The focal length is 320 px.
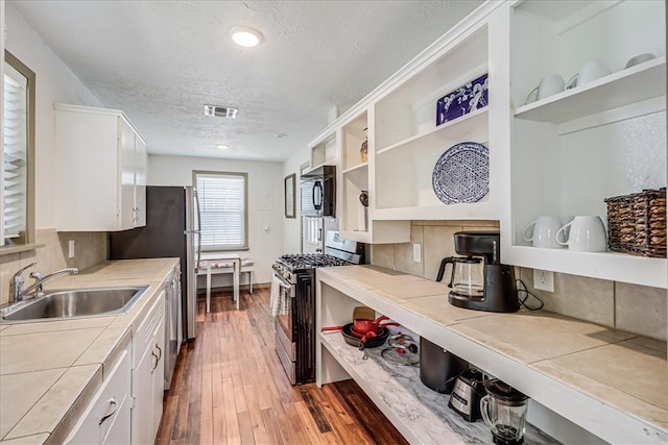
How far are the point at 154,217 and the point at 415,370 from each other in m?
3.01

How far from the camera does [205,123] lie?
3658 mm

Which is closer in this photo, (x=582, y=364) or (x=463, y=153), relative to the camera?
(x=582, y=364)

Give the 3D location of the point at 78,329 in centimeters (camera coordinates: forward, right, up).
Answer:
(123, -99, -42)

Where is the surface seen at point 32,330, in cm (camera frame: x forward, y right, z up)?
(121, -116, -42)

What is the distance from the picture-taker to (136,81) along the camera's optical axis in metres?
2.53

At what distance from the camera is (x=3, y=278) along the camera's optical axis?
5.10ft

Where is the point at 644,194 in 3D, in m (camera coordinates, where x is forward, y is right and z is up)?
(0.81, 0.80, 0.07)

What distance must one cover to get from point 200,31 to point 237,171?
13.7ft

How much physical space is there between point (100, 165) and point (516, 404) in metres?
2.77

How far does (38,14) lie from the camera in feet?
5.55

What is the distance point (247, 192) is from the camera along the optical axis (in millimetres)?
5938

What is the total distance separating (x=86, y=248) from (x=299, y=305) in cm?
181

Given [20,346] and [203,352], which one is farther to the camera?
[203,352]

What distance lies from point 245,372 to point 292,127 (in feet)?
8.88

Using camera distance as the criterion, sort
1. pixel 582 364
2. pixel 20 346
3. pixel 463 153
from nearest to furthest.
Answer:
pixel 582 364
pixel 20 346
pixel 463 153

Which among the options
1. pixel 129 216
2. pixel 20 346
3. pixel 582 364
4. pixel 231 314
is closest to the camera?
pixel 582 364

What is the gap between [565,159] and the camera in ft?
3.97

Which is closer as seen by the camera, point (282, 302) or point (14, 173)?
point (14, 173)

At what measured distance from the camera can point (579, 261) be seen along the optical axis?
37.0 inches

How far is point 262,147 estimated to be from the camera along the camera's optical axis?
4.86 meters

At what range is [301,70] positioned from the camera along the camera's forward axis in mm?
2342

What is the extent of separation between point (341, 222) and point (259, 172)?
377cm
